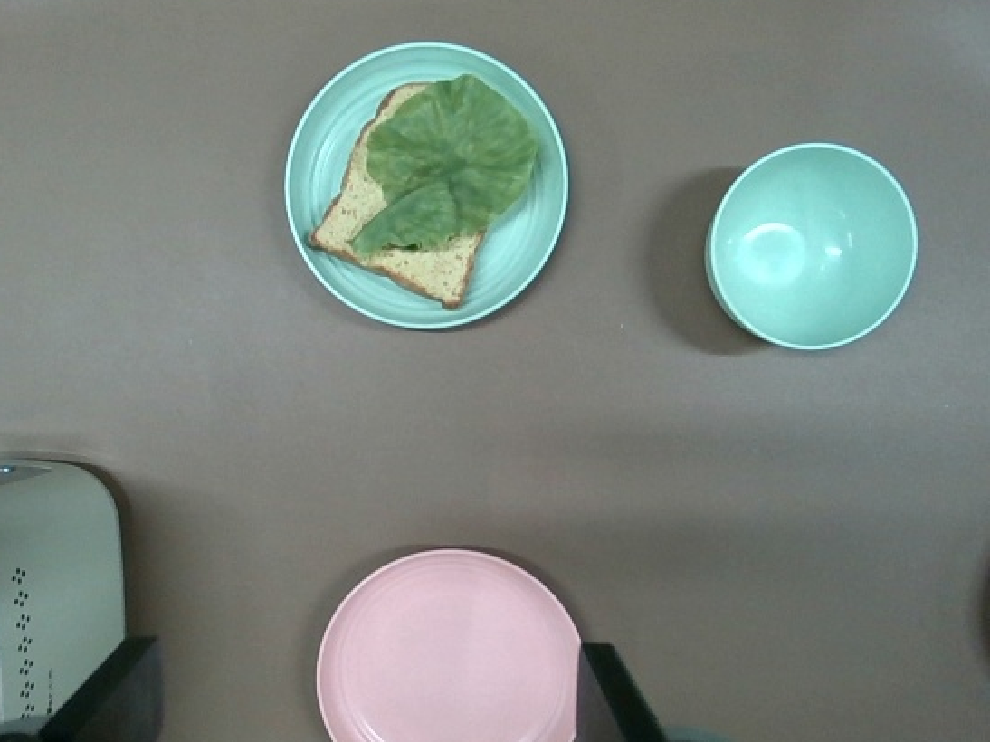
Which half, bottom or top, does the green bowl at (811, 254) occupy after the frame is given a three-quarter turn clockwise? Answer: Top
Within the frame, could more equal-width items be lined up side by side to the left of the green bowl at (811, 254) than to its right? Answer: Yes
